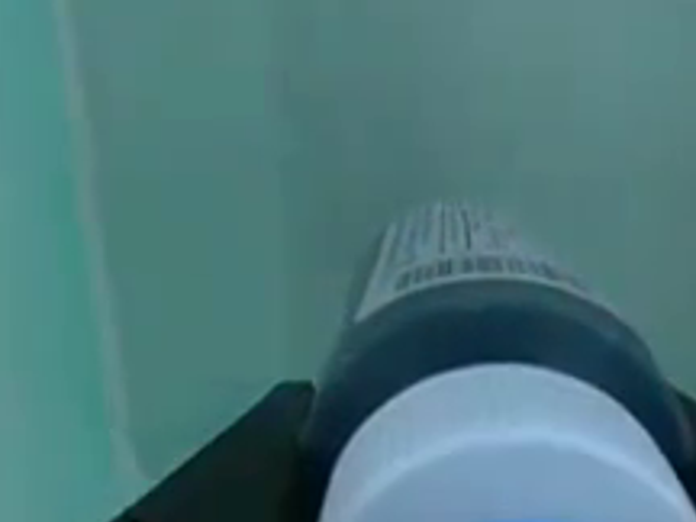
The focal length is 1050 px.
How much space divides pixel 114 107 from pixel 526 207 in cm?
7.8

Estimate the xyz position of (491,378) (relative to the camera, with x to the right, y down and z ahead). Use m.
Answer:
(0.011, 0.009, 0.077)

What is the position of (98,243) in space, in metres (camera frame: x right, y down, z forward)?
(-0.046, -0.003, 0.193)

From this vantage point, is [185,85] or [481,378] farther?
[185,85]

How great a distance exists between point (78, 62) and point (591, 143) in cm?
9.4

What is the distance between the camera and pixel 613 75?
0.633ft

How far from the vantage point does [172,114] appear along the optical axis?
18.9cm

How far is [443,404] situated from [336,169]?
123 mm

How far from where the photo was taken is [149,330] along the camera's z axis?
0.196m

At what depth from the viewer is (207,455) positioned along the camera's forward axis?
0.287 ft

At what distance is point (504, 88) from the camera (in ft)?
0.630

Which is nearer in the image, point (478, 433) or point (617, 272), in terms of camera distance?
point (478, 433)

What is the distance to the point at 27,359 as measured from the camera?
0.196 meters

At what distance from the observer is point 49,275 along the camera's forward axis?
0.633 feet

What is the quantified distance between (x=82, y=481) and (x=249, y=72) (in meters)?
0.084

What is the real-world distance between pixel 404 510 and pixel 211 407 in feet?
0.443

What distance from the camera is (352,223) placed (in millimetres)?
195

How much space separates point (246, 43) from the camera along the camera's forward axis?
7.39 inches

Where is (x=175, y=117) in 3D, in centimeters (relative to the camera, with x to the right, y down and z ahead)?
(-3.1, -2.6, 18.9)

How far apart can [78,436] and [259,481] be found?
0.413ft

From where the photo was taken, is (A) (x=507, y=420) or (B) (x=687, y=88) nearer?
(A) (x=507, y=420)
